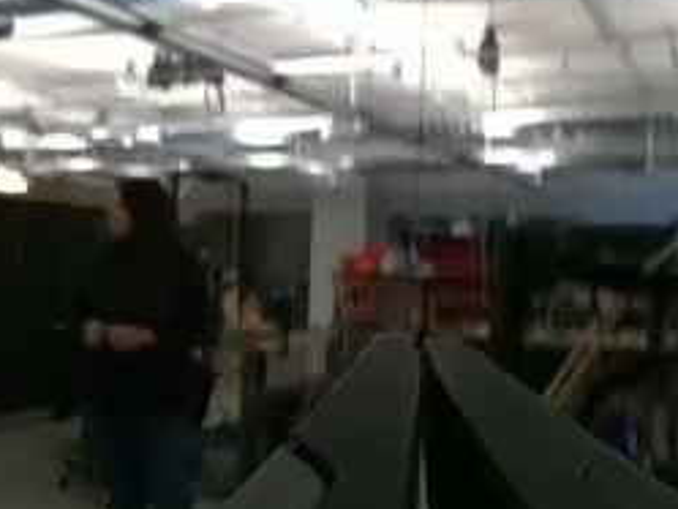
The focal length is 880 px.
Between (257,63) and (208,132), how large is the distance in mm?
538

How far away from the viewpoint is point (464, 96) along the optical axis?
5.45 meters

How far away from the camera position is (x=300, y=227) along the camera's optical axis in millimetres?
5475

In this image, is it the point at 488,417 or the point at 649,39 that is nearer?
the point at 488,417

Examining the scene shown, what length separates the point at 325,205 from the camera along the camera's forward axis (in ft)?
17.97

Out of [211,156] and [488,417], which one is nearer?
[488,417]

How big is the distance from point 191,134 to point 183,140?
0.204 ft

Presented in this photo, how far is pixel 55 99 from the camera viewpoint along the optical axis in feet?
18.11

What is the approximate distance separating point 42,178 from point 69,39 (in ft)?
2.93

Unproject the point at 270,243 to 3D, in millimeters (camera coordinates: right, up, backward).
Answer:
(-424, 71, -5480)

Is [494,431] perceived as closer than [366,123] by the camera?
Yes

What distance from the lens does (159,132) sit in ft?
18.19

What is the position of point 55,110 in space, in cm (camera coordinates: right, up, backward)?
(-178.7, 91.2, -552.0)

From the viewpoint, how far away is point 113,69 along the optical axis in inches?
217.30

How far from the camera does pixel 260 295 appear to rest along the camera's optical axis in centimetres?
545.1

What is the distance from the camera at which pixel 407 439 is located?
0.08 m

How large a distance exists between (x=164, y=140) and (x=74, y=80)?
0.68m

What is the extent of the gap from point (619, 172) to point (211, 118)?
8.363 ft

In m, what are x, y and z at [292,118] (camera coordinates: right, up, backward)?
(-0.293, 0.857, -5.514)

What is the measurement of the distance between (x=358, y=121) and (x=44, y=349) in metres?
2.40

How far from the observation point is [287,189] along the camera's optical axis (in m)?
5.49
